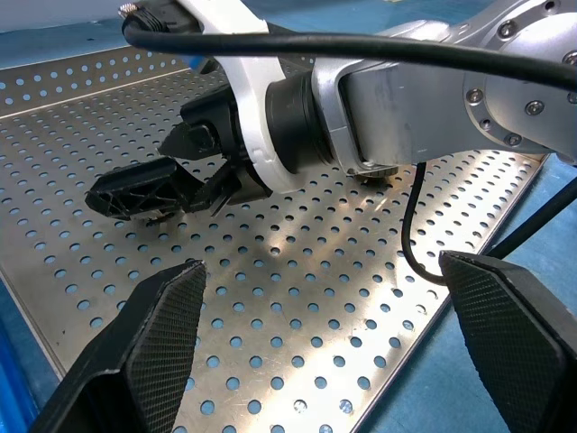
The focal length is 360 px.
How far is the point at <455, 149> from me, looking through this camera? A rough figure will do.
14 cm

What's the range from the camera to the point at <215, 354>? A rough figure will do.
20 cm

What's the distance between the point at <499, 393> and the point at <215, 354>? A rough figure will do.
15 cm

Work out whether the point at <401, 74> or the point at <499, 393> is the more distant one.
the point at <401, 74>

